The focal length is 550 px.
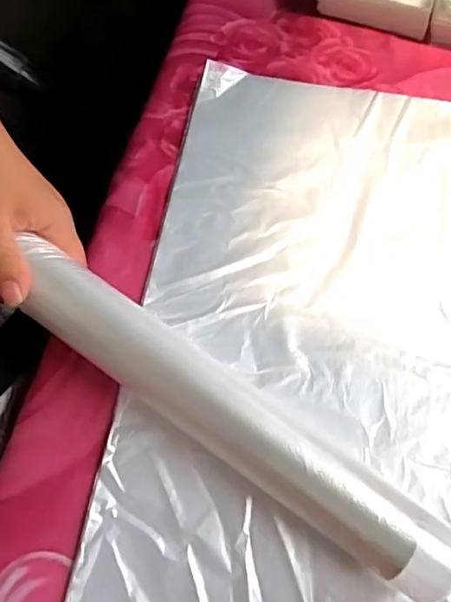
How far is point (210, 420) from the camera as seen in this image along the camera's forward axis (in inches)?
12.06

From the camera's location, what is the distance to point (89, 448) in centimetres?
33.3

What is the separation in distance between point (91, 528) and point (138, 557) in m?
0.029

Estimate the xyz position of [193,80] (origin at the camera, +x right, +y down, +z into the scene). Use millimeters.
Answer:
(-24, -170, 402)

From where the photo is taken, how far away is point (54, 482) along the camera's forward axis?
329mm

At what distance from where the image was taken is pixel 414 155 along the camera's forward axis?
0.374 meters

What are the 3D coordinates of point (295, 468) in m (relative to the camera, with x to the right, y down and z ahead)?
(0.036, 0.082, 0.294)

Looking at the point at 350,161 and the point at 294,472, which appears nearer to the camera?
the point at 294,472

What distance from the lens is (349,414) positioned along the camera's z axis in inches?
13.10

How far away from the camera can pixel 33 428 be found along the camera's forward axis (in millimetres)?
339

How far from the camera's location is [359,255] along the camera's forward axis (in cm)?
35.9

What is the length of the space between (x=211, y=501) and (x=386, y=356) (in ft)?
0.429

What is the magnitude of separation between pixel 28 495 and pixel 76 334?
0.303ft

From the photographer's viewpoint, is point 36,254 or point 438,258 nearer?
point 36,254

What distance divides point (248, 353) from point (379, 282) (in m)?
0.096

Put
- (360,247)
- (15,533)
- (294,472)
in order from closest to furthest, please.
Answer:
(294,472) → (15,533) → (360,247)

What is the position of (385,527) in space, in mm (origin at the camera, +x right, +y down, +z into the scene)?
(78, 106, 283)

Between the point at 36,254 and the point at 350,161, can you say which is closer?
the point at 36,254

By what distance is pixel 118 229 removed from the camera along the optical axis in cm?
37.4

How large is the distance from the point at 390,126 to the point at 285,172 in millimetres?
86

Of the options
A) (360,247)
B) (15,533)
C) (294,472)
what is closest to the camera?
(294,472)

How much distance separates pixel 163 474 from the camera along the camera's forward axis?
1.065 feet

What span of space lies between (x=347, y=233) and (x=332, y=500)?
163 millimetres
